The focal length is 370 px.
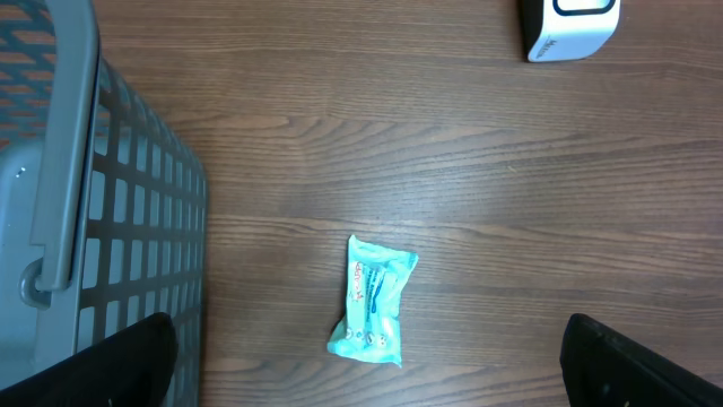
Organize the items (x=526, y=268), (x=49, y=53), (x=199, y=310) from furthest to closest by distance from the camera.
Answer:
(x=526, y=268) → (x=199, y=310) → (x=49, y=53)

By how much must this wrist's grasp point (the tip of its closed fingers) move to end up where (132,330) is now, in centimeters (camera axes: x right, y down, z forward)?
(-5.1, -0.5, -1.4)

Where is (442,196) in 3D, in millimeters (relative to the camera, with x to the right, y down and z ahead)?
(94, -10, 443)

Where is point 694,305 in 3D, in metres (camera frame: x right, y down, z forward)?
(0.399, 0.122, 0.439)

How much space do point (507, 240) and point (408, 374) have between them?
0.195 metres

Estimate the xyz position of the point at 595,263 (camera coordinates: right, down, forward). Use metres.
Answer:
(0.280, 0.072, 0.440)

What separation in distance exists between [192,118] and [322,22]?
20.2cm

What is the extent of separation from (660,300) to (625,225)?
0.097 metres

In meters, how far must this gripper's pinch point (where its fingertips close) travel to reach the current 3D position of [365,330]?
0.309

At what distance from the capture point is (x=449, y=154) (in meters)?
0.450

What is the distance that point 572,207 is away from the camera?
0.447 m

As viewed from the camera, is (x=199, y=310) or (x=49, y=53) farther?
(x=199, y=310)

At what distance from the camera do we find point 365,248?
42.0cm

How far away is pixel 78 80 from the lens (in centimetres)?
16.6

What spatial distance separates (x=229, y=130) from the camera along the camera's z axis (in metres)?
0.443

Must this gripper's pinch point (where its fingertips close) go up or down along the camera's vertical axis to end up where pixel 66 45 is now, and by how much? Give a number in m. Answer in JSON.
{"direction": "up", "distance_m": 0.107}

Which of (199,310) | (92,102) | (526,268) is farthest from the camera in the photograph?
(526,268)

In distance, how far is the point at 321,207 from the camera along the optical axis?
0.436 m

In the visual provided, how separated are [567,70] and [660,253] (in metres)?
0.255

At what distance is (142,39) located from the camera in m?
0.453

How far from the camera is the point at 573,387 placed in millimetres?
83

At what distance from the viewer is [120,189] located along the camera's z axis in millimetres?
228

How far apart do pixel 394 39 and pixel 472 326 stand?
36.5 cm

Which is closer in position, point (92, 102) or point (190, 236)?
point (92, 102)

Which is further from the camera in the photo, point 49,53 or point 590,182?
point 590,182

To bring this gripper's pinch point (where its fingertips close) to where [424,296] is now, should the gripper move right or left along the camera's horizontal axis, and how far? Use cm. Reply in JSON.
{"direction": "right", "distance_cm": 7.1}

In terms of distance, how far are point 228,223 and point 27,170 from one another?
22.8cm
